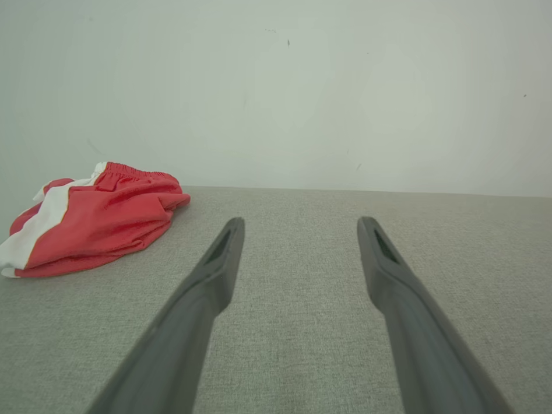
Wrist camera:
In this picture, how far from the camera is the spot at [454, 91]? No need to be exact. Somewhere near 59cm.
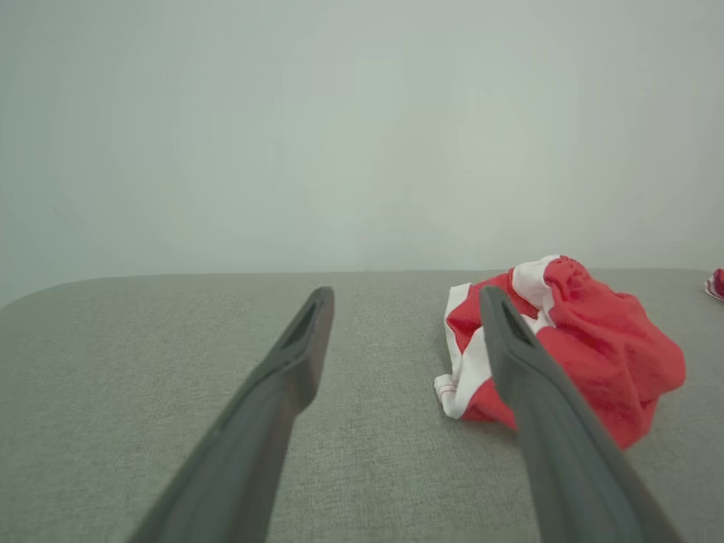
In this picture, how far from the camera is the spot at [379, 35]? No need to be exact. Somewhere near 52cm.
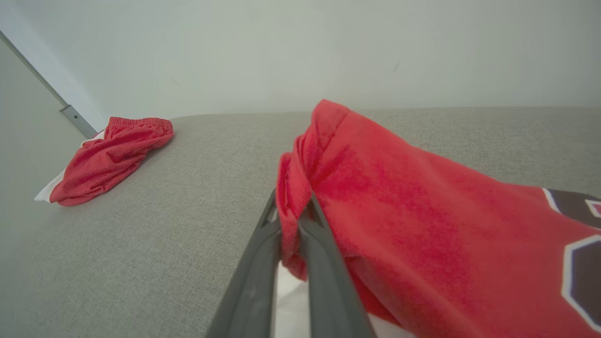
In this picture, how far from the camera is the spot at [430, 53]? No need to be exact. Somewhere near 37cm.
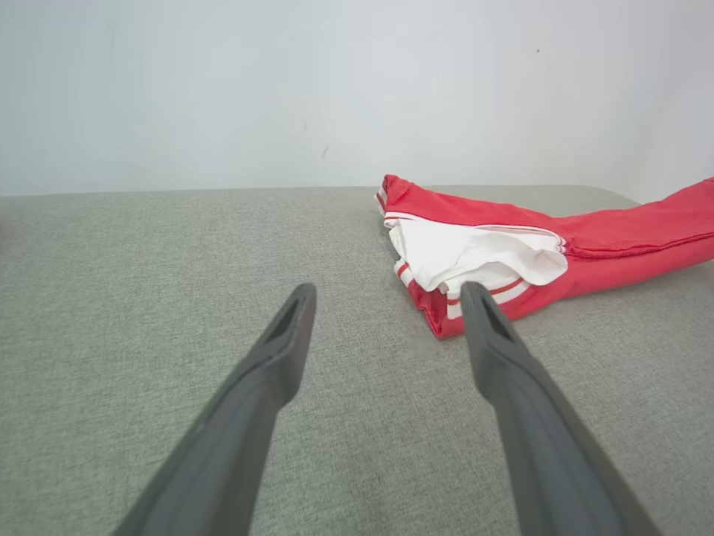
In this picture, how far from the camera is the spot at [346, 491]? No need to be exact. Somewhere near 16cm.
